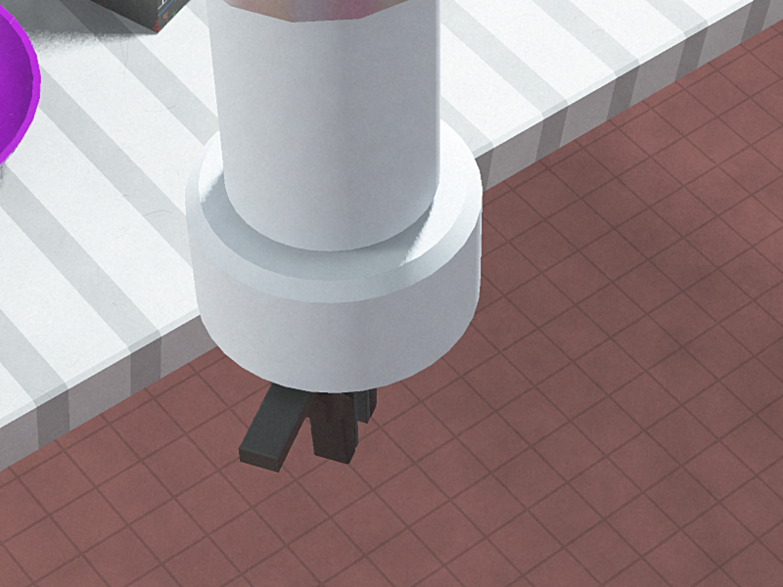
- Camera-to-spot at pixel x=298, y=212 range in feet? Tell me briefly.
- It's roughly 1.6 feet from the lens.
- Range to the spot at pixel x=403, y=412 in feet? Tell me briefly.
- Somewhere near 5.9 feet.
- How far is it from the spot at pixel x=298, y=212 over to the spot at pixel x=403, y=412 in feet? Tell me briefly.
- About 4.4 feet apart.
- Give me the depth of the spot at pixel x=410, y=374. Measure in feet. Tell me briefly.
- It's 1.7 feet away.
- Which is closest to the camera between the spot at pixel x=639, y=503 and the spot at pixel x=398, y=368? Tell me briefly.
- The spot at pixel x=398, y=368, it seems.
- Where along the depth axis is the spot at pixel x=699, y=224, counting from the camera in feet? Tell me briefly.
- The camera is 6.5 feet from the spot at pixel x=699, y=224.
- How far into the scene is the spot at pixel x=621, y=397, counting from the camera in feet? Tell me briefly.
- It's 6.0 feet away.
